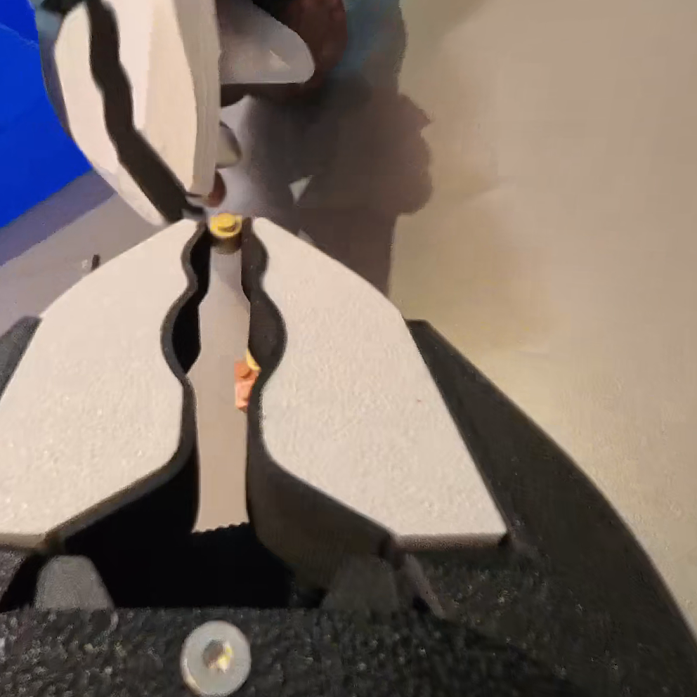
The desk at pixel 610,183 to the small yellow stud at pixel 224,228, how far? Around 122 mm.
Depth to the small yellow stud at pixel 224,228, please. Around 124 mm.
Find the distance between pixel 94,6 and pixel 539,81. Around 153 mm.
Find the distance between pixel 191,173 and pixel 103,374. Around 66 mm.
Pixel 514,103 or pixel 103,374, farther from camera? Pixel 514,103.
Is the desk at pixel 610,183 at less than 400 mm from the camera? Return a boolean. True
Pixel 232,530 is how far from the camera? Around 182 mm.
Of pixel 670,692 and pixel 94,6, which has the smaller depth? Pixel 670,692.
